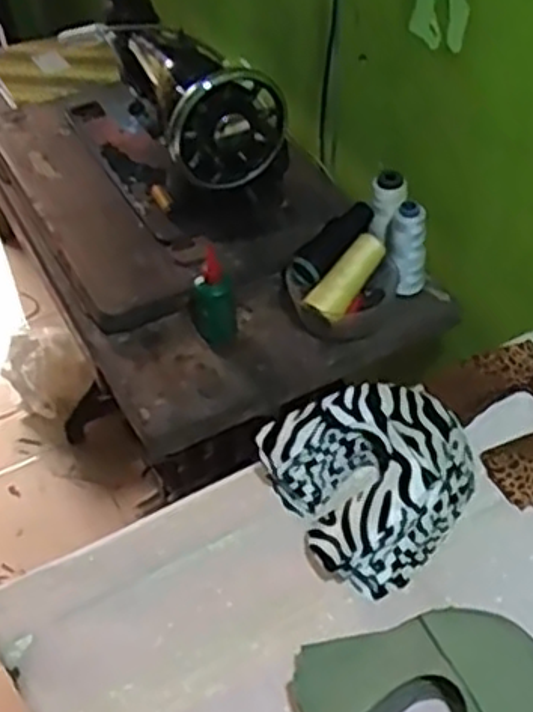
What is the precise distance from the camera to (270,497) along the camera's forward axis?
80.0 cm

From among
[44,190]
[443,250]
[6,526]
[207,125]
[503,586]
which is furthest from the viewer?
[6,526]

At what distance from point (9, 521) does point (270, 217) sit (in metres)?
0.956

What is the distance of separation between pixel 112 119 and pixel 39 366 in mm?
716

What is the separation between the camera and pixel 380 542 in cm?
73.1

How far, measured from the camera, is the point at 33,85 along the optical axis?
1.342 meters

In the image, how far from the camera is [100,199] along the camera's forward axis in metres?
1.121

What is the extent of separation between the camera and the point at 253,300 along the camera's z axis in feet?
3.338

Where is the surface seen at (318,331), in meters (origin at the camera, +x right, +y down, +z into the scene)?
(0.057, -0.027, 0.954)

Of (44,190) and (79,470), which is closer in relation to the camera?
(44,190)

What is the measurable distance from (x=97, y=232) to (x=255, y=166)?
0.212m

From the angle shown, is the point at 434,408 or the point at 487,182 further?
the point at 487,182

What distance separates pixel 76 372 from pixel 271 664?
4.023ft

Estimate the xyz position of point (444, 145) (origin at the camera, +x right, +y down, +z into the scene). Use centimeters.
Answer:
(20.7, -24.5, 99.8)

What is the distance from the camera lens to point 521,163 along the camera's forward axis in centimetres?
88.8

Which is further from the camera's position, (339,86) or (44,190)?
(44,190)

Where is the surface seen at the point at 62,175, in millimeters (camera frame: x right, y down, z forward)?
(-278, -247, 1197)

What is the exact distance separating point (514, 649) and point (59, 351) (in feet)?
4.443

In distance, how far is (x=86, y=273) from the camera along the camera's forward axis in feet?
3.407

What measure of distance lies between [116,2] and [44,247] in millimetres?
319

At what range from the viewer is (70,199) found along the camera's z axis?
3.839 feet

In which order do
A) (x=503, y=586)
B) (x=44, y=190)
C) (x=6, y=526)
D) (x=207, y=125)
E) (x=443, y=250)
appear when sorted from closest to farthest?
(x=503, y=586) < (x=207, y=125) < (x=443, y=250) < (x=44, y=190) < (x=6, y=526)

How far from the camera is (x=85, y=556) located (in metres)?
0.767
